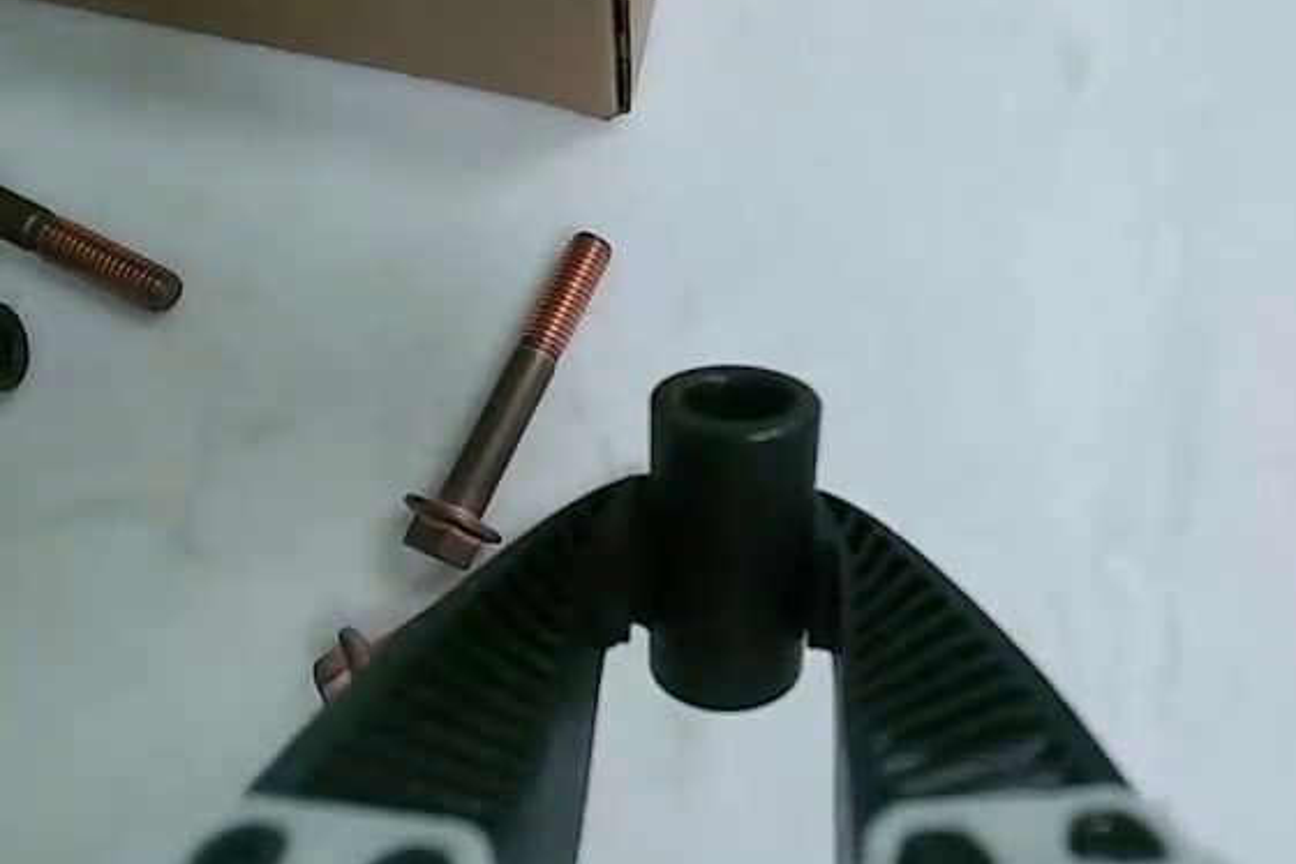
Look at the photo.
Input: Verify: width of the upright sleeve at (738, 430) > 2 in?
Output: no
